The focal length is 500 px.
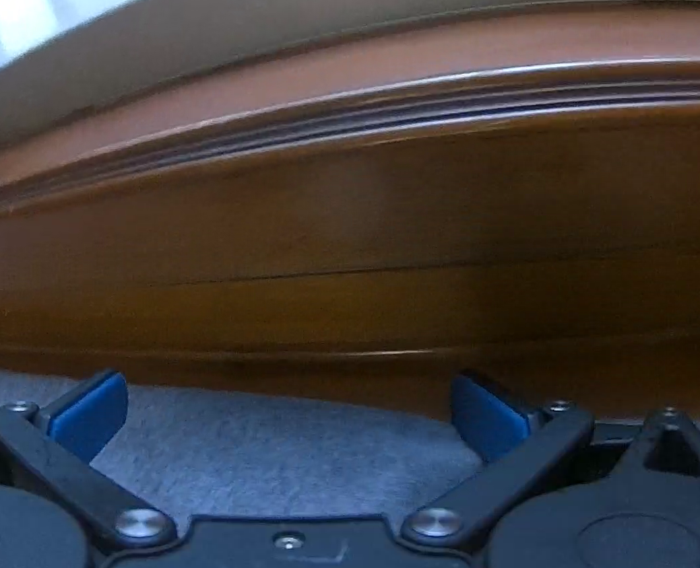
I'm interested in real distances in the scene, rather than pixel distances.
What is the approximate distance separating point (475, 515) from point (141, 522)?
1.83 inches

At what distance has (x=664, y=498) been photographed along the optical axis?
0.06 m

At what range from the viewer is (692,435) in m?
0.08

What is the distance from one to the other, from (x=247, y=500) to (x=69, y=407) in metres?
0.07

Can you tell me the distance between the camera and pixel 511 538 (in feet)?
0.19

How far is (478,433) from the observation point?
12.2cm

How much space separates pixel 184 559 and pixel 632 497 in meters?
0.07

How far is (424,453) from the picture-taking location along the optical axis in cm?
15.7

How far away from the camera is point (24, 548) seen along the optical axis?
0.05 meters

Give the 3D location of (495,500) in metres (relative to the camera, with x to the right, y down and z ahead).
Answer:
(0.023, 0.033, 0.070)

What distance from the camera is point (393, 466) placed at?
0.510 ft

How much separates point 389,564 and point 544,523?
0.02 m

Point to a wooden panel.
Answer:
[344, 232]

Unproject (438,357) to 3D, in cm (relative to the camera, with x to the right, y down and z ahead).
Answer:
(3.3, 2.7, 18.2)

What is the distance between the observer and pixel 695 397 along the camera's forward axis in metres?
0.14
